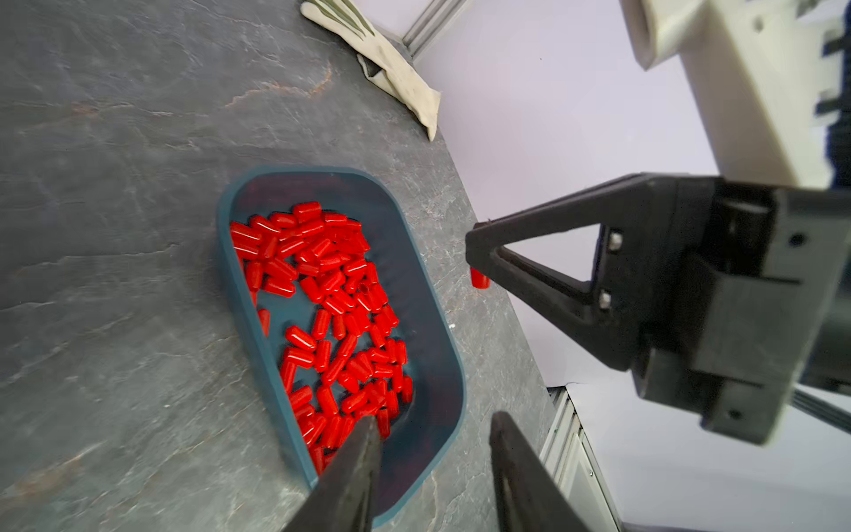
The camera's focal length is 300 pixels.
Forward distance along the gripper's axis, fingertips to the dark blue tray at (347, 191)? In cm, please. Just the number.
22.8
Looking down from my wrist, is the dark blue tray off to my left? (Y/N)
Y.
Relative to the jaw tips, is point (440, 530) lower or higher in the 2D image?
Lower.
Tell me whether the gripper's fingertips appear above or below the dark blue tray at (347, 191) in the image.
Below.
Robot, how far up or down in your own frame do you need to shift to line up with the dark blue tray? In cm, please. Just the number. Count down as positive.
-1.4
